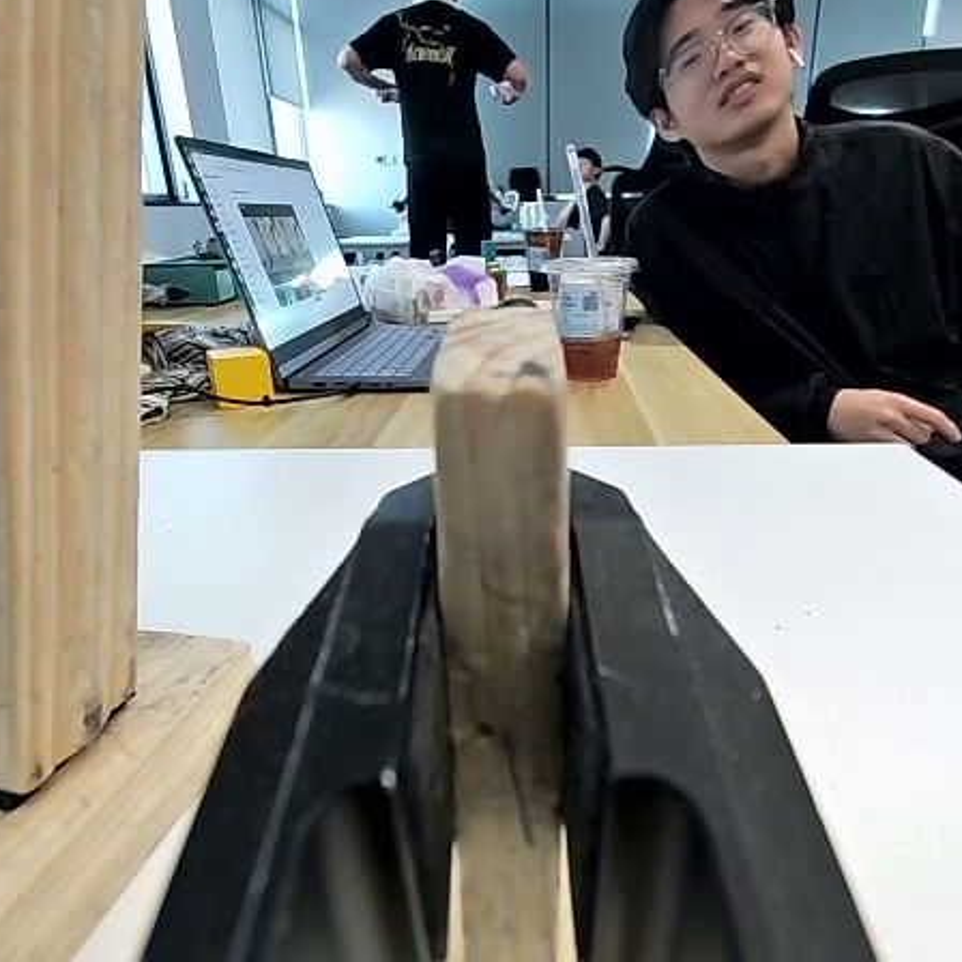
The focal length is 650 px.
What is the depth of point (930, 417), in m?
0.766
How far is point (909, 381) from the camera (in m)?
0.816
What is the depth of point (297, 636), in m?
0.062
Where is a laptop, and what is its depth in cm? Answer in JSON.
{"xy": [316, 329], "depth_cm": 72.2}
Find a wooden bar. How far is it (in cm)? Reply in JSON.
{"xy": [503, 484], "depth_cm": 6.1}
